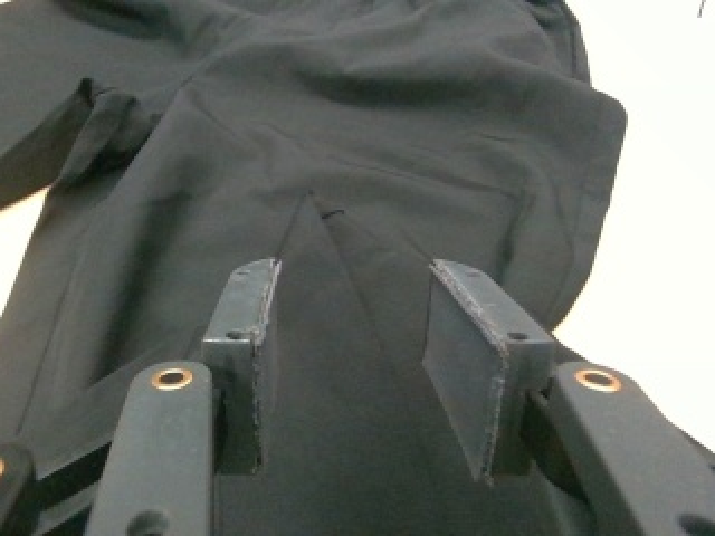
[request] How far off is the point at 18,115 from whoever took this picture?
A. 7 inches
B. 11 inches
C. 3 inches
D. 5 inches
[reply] B.
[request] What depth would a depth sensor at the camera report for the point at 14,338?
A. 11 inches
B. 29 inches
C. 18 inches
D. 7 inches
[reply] D.
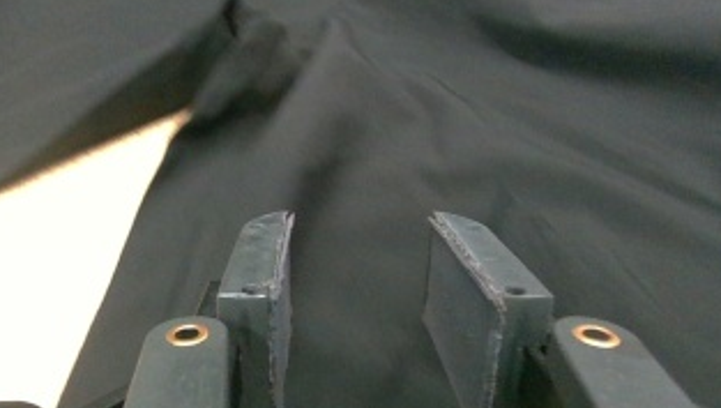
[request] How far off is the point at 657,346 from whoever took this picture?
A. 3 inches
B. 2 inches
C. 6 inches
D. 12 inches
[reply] C.
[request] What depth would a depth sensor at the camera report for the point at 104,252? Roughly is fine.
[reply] 7 inches
